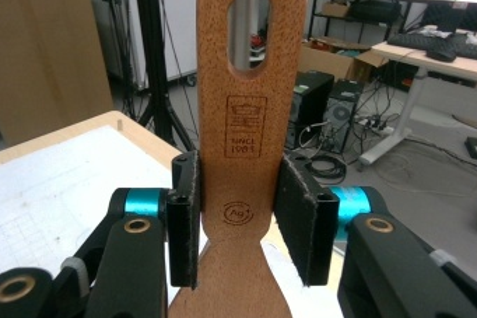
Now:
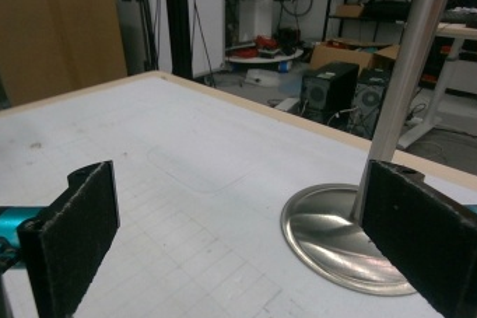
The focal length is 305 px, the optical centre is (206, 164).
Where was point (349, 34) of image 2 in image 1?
[335, 32]
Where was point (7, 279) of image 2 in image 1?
out of view
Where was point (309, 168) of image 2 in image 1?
hidden
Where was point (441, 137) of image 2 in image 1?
[410, 149]
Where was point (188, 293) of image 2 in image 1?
out of view
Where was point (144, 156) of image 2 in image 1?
[74, 242]
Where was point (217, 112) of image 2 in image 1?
[152, 183]
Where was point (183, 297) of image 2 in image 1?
out of view
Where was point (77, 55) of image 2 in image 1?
[55, 62]
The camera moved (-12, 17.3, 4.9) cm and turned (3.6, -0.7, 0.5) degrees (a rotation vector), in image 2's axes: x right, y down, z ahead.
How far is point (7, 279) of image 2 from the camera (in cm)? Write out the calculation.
Same point in image 1: out of view, so can't triangulate
Depth ≈ 27.0 cm
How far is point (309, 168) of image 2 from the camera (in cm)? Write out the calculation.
Same point in image 1: hidden, so can't triangulate
Depth ≈ 39.9 cm
